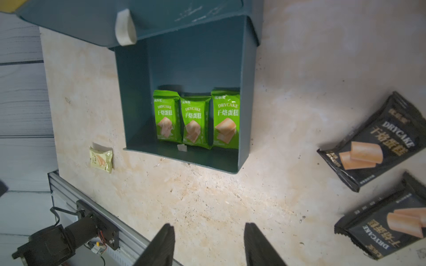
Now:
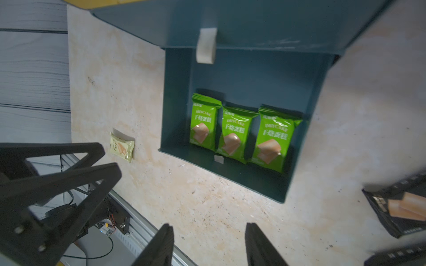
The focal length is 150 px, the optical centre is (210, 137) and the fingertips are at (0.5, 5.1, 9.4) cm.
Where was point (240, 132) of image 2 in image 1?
[198, 118]
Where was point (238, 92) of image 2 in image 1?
[192, 80]
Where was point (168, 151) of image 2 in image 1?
[134, 148]
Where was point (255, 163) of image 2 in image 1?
[217, 145]
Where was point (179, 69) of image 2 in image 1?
[135, 69]
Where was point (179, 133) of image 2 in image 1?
[148, 132]
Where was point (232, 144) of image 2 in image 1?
[193, 132]
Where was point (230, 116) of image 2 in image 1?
[187, 104]
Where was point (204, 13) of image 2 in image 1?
out of view
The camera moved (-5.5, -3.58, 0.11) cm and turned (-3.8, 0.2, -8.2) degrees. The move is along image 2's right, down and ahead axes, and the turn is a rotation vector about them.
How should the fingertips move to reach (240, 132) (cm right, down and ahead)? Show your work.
Same point in image 1: (198, 118)
Lens distortion: small
With the camera's turn undone = (198, 118) rotated by (3.8, -0.2, 8.2) degrees = (201, 106)
Shift in x = 201 - 240 = -39 px
Pixels from centre = 201 - 210 = -9 px
Depth = (focal length · move right - pixels from centre · move ahead) / shift = (150 · (-5.5) - (-9) · 0.11) / (-39) = (-825 - (-0.99)) / (-39) = -824.01 / (-39) = 21.1 cm
Right of the camera = (x - centre x) · depth / focal length = (240 - 210) · 21.1 / 150 = 4.2 cm
Down from the camera = (y - centre y) · depth / focal length = (132 - 137) · 21.1 / 150 = -0.7 cm
Offset = (right, down, depth) - fingertips = (4.2, -0.7, 21.1) - (0.5, 5.1, 9.4) = (3.7, -5.8, 11.7) cm
Between the fingers? no
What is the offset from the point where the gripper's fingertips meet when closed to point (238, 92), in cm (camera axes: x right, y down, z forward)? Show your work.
Same point in image 1: (192, 80)
Lens distortion: small
With the camera's turn undone = (192, 80) rotated by (3.8, -0.2, 8.2) degrees = (200, 66)
Shift in x = 200 - 238 = -38 px
Pixels from centre = 200 - 210 = -10 px
Depth = (focal length · move right - pixels from centre · move ahead) / shift = (150 · (-5.5) - (-10) · 0.11) / (-38) = (-825 - (-1.1)) / (-38) = -823.9 / (-38) = 21.7 cm
Right of the camera ≈ 4.1 cm
Down from the camera ≈ -6.2 cm
Offset = (right, down, depth) - fingertips = (4.1, -6.2, 21.7) - (0.5, 5.1, 9.4) = (3.6, -11.3, 12.3) cm
Between the fingers? no
